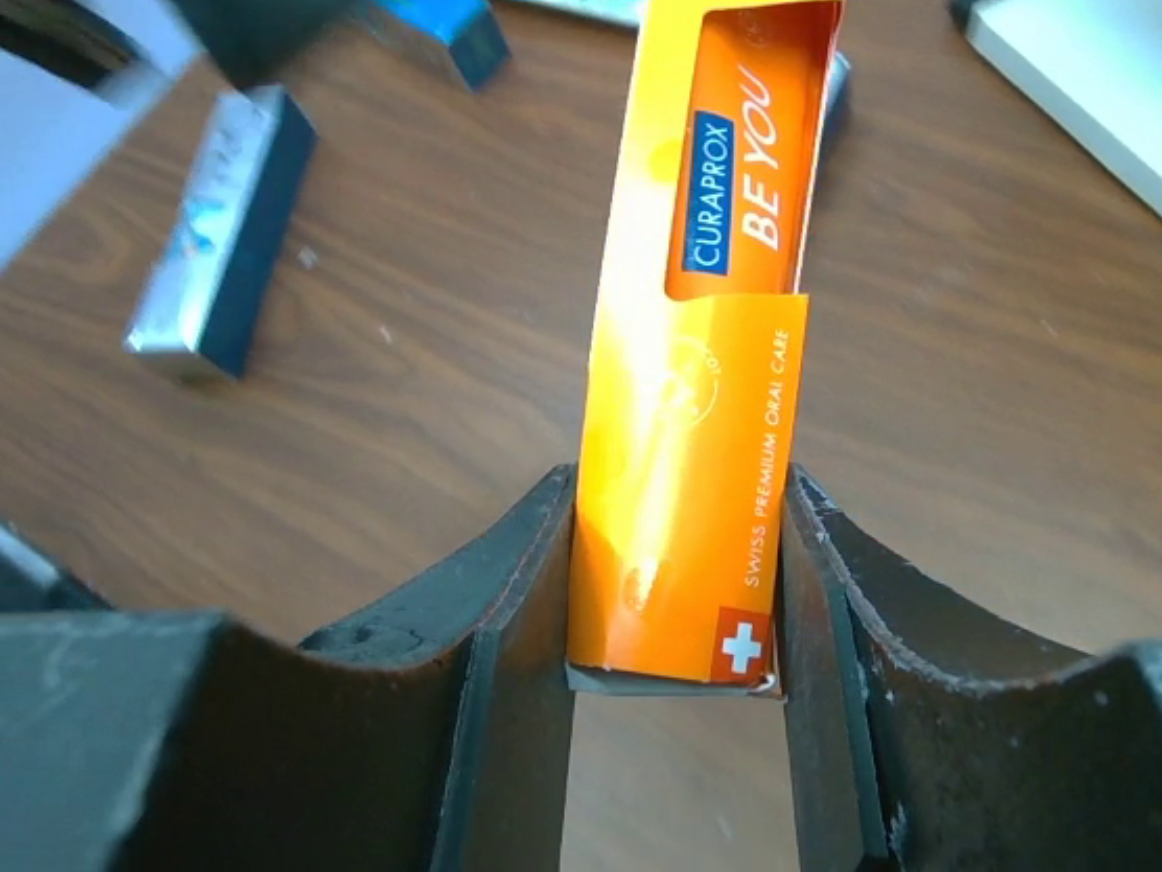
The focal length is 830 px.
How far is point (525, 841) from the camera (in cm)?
8.8
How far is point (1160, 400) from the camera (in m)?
0.368
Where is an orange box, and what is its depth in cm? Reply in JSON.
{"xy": [699, 312], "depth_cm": 12.9}
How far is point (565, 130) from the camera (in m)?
0.510
